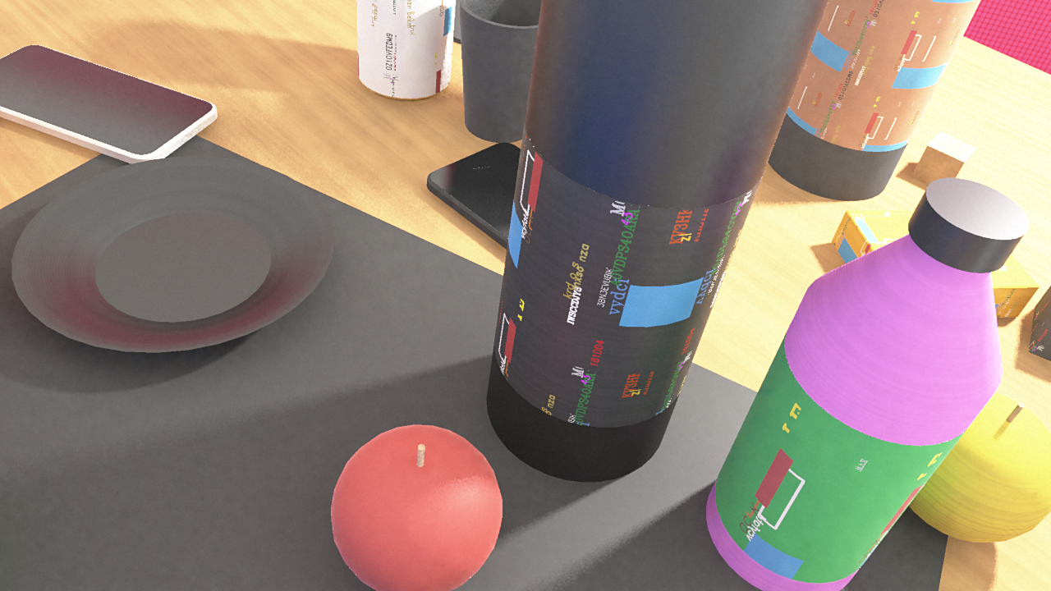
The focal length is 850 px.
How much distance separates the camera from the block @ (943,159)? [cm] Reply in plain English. I'd say 58.4cm.
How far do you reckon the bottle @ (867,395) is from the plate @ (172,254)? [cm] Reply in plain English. ~35.0cm
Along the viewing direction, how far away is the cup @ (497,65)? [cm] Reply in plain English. Roughly 52.6cm from the viewpoint.
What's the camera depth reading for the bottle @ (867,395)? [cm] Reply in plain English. I'd say 26.9cm.
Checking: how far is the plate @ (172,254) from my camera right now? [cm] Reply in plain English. Roughly 44.8cm.
